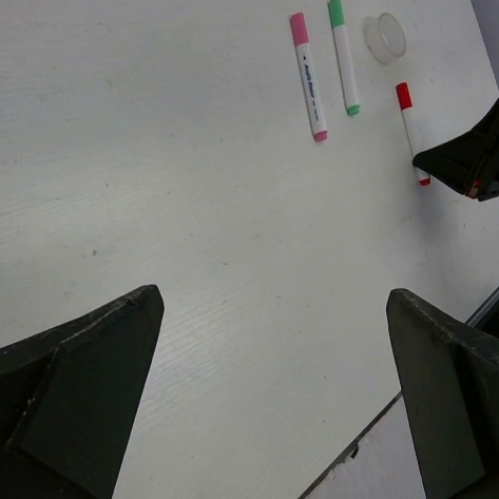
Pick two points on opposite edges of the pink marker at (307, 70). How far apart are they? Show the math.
Actual size: about 12.2 cm
Edge pixels: (296, 14), (321, 140)
Size in pixels = sqrt((321 - 296)^2 + (140 - 14)^2) = 128 px
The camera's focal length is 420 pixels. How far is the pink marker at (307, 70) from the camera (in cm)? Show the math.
Depth = focal length * actual size / size in pixels = 420 * 12.2 / 128 = 40.0 cm
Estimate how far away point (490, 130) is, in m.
0.398
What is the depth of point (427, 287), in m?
0.479
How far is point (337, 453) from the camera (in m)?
0.367
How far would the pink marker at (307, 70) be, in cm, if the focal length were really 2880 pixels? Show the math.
Depth = focal length * actual size / size in pixels = 2880 * 12.2 / 128 = 274.5 cm
